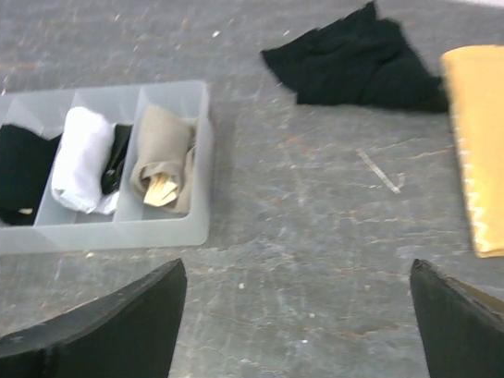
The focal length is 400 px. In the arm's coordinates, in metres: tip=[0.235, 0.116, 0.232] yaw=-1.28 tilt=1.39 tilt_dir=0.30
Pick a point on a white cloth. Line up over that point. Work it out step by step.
White cloth: pixel (87, 136)
Spot straight below the gripper: (315, 366)
Offset right in the picture ≈ -0.224 m
Offset up in the picture ≈ 0.211 m
Picture right, in the arm's axes = (cos(yaw), sin(yaw)) = (cos(-1.28), sin(-1.28)) = (0.287, -0.958)
Picture up, in the arm's axes = (-sin(yaw), cos(yaw)) = (0.958, 0.287)
Move = offset right × picture right + offset up × picture up = -0.224 × (0.287, -0.958) + 0.211 × (0.958, 0.287) = (0.138, 0.275) m
Target = tip + move = (0.235, 0.116) + (0.138, 0.275) = (0.373, 0.391) m
Distance to move = √(0.138² + 0.275²) = 0.308 m
Lined up to begin with (within 0.02 m)? 0.308 ≥ 0.02, so no
